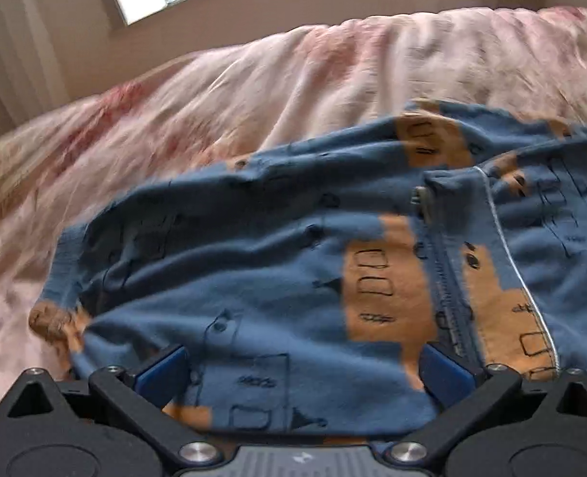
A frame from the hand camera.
In this image, is the point at (x=152, y=212) over 50 centimetres away from the camera?
(a) Yes
(b) No
-> (b) No
is the camera less than 10 centimetres away from the point at (x=249, y=176)
(a) No
(b) Yes
-> (a) No
Roughly how far is the point at (x=152, y=212) from the point at (x=36, y=143) in the actual scene?
(a) 30 centimetres
(b) 8 centimetres
(c) 16 centimetres
-> (a) 30 centimetres
